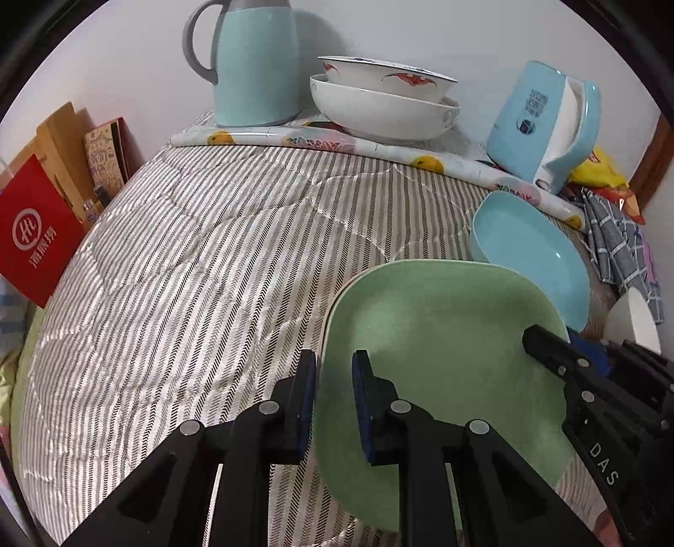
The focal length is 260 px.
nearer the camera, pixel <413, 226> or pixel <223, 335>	Pixel <223, 335>.
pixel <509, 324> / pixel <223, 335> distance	7.3 in.
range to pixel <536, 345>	4.4 in.
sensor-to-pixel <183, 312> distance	6.1 in.
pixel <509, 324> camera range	5.5 in.
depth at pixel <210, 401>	5.0 in.
